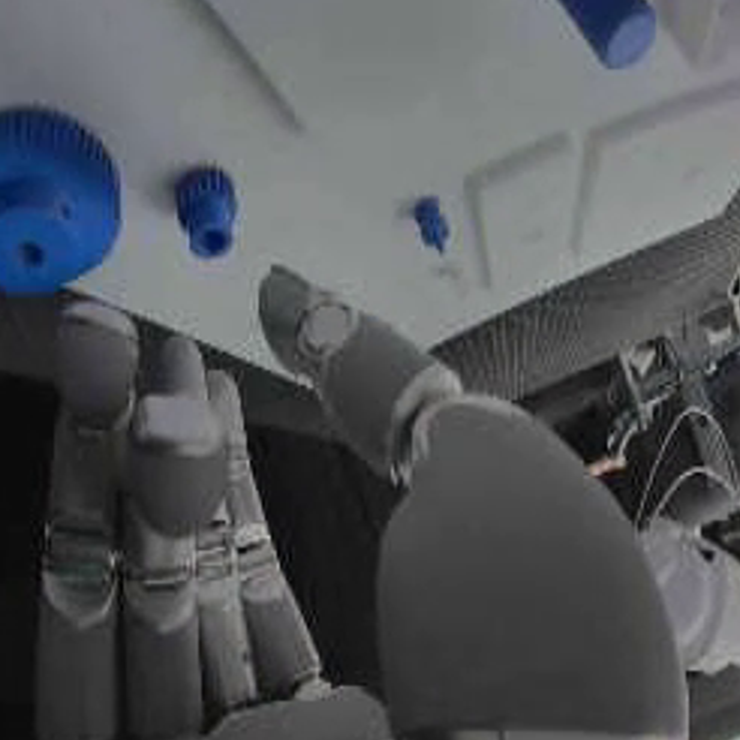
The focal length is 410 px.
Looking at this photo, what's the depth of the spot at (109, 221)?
113 mm.
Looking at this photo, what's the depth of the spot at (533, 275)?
288 mm.
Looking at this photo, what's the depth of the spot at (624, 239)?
275 mm.
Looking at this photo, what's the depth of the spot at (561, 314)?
394 mm.
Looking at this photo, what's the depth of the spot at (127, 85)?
95 mm.
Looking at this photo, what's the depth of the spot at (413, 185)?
177 mm.
